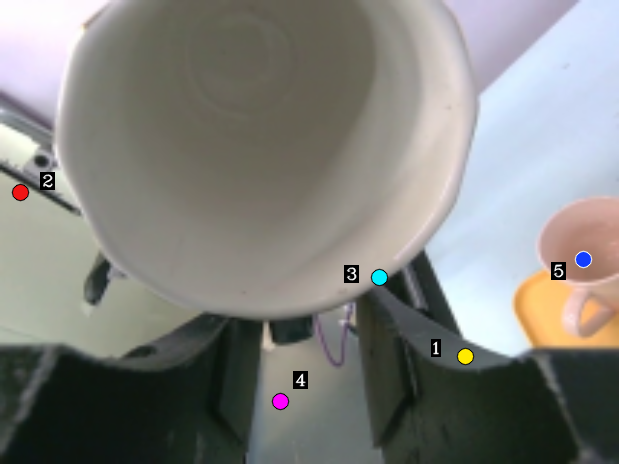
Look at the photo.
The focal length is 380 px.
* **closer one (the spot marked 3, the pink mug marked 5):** the spot marked 3
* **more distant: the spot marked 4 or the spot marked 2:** the spot marked 2
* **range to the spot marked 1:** 3 inches
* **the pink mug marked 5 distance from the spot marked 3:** 15 inches
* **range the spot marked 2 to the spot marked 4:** 38 inches
